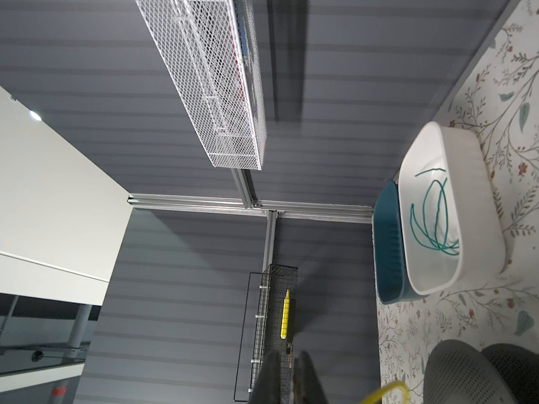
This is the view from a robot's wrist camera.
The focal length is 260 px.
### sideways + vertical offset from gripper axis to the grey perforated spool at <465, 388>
202 millimetres to the right, 205 millimetres down

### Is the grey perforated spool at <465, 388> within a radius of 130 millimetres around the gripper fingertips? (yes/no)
no

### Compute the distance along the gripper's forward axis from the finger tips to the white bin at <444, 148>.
around 303 millimetres

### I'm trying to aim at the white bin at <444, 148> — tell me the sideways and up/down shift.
224 millimetres to the right, 5 millimetres up

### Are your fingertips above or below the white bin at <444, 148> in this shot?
below

